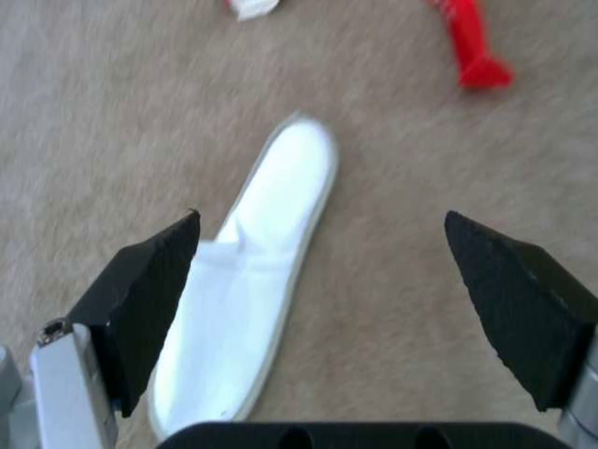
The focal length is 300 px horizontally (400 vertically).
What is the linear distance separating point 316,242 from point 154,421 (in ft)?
0.628

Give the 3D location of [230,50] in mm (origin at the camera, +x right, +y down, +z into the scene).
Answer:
(-95, -178, 407)

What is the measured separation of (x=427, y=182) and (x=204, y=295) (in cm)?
22.7

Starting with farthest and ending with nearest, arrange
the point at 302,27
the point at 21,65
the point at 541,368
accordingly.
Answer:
1. the point at 21,65
2. the point at 302,27
3. the point at 541,368

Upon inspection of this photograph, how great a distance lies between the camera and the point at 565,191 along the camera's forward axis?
26.5cm

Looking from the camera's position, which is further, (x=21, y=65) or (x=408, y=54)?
(x=21, y=65)

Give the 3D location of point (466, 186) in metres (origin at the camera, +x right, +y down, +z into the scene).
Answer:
(0.160, -0.027, 0.285)

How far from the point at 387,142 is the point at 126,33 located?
1.407 feet

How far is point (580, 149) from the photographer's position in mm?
274

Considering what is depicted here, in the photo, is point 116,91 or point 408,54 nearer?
point 408,54

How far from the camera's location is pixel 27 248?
0.371 metres

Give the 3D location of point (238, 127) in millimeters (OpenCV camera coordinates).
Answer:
(-75, -88, 363)

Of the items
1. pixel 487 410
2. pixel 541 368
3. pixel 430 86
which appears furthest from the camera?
pixel 430 86

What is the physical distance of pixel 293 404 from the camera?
0.842ft

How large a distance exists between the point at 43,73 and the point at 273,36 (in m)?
0.389

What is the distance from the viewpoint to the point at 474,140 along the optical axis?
29.7 cm

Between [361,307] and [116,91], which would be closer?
[361,307]

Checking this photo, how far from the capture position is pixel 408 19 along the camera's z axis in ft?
1.190

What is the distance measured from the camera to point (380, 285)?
27.3 centimetres

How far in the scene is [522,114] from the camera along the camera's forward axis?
29.6 cm

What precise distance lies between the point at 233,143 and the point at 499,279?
0.313 meters

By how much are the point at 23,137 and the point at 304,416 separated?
50.6 centimetres

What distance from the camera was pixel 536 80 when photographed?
0.304 m
